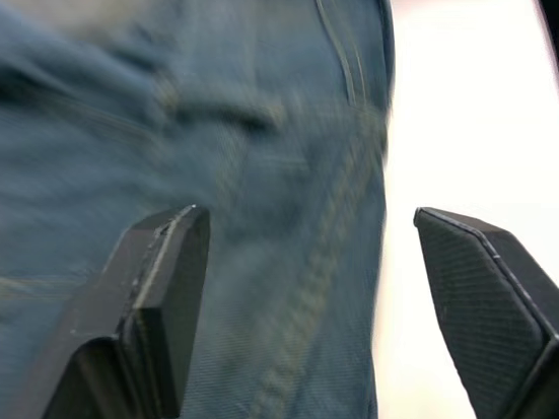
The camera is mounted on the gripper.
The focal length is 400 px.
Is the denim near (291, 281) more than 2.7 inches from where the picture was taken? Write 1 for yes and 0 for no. 1
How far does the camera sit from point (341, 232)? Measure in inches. about 6.7 inches
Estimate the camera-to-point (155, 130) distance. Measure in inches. about 7.5 inches
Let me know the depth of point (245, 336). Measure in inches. about 6.0 inches
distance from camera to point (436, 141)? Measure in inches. about 7.9 inches
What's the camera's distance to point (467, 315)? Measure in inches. about 2.9 inches
